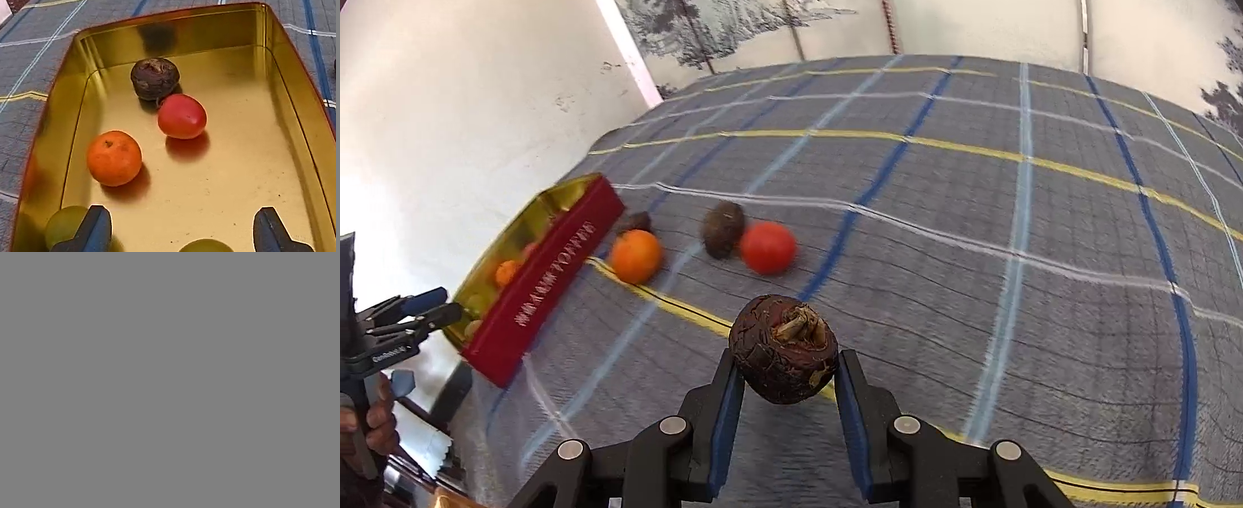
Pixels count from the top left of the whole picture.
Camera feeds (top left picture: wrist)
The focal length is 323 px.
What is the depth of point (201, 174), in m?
0.21
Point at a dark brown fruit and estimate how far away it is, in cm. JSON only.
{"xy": [154, 78], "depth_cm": 25.2}
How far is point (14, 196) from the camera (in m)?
0.22
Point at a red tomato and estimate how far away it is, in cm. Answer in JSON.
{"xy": [182, 116], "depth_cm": 21.7}
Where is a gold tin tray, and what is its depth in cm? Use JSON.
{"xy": [305, 99], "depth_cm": 20.2}
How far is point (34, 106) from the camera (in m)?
0.29
